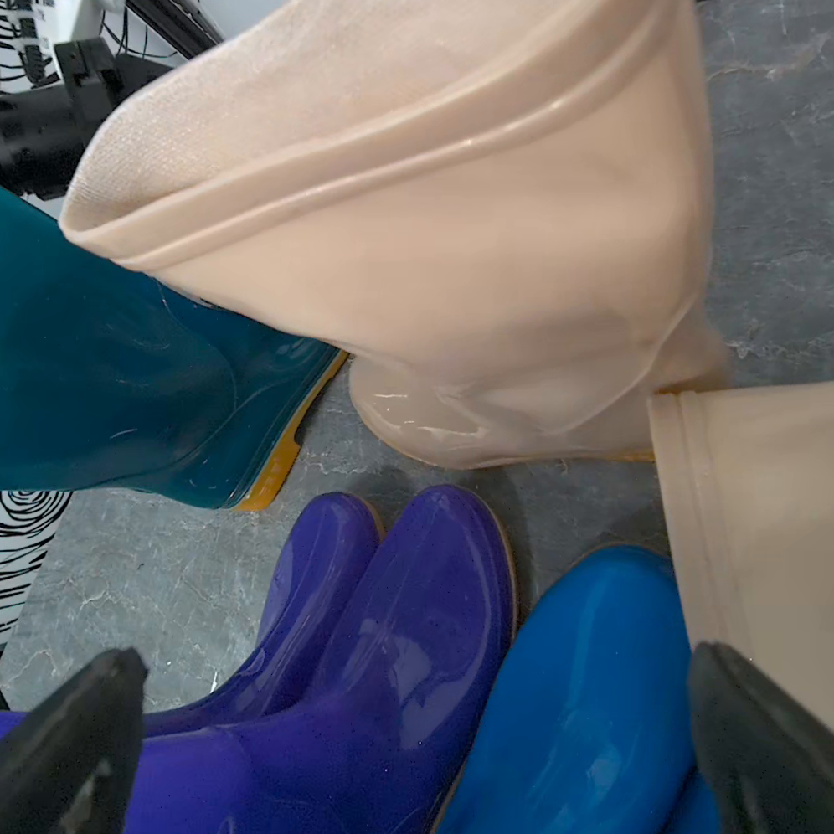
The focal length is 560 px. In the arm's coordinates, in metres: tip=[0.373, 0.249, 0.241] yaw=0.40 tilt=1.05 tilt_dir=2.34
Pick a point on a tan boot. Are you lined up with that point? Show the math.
Tan boot: pixel (420, 173)
Spot straight below the gripper: (654, 671)
Gap right in the image ≈ 0.013 m (measured in the arm's xy plane; from this camera angle, the point appears left of the landing spot)
Gap up in the image ≈ 0.081 m
Image right, in the arm's axes = (cos(yaw), sin(yaw)) = (cos(0.40), sin(0.40)) = (0.921, 0.389)
Image up, in the arm's axes = (-sin(yaw), cos(yaw)) = (-0.389, 0.921)
Move = gap right · image right + gap up · image up = 0.013 · (0.921, 0.389) + 0.081 · (-0.389, 0.921) = (-0.020, 0.080) m
New position = tip + move = (0.373, 0.249) + (-0.020, 0.080) = (0.353, 0.329) m
Distance to move = √((-0.020)² + 0.080²) = 0.082 m
Lined up (within 0.02 m)? 0.082 ≥ 0.02, so no
